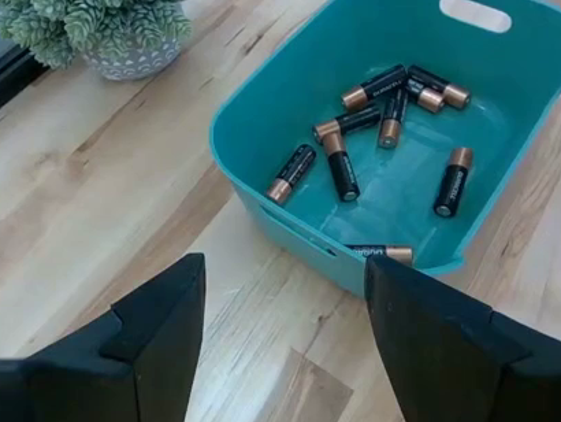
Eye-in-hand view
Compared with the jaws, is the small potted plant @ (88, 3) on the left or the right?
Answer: Left, as far as I can tell.
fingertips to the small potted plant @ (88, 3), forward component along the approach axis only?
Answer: Roughly 21.4 cm ahead of the tips.
